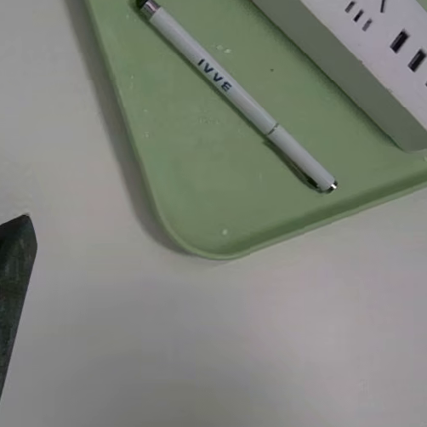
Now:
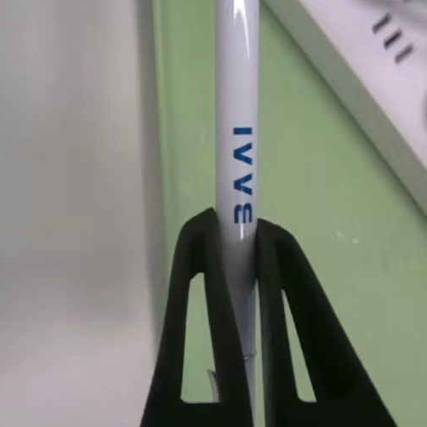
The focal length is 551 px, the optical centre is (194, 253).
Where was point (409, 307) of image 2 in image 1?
[289, 105]
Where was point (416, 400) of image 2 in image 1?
[312, 174]
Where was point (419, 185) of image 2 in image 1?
[275, 1]
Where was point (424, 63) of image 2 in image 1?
out of view
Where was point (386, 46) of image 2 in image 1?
out of view
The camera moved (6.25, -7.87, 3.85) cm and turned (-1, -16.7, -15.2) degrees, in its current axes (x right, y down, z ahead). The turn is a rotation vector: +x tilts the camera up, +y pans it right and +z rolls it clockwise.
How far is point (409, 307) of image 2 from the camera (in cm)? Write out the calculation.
In image 1: (289, 105)
Lens distortion: small
Without the rotation = (289, 105) rotated by (1, 16.7, 15.2) degrees = (511, 134)
Shift in y = 134 - 307 = -173 px
Pixels from centre = 134 - 253 = -119 px
Depth = (focal length * move down - pixels from centre * move ahead) / shift = (551 * (-7.87) - (-119) * 3.85) / (-173) = (-4336.37 - (-458.15)) / (-173) = -3878.22 / (-173) = 22.4 cm
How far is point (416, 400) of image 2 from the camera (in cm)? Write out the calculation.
In image 1: (312, 174)
Lens distortion: small
Without the rotation = (312, 174) rotated by (1, 16.7, 15.2) degrees = (516, 215)
Shift in y = 215 - 400 = -185 px
Pixels from centre = 215 - 253 = -38 px
Depth = (focal length * move down - pixels from centre * move ahead) / shift = (551 * (-7.87) - (-38) * 3.85) / (-185) = (-4336.37 - (-146.3)) / (-185) = -4190.07 / (-185) = 22.6 cm
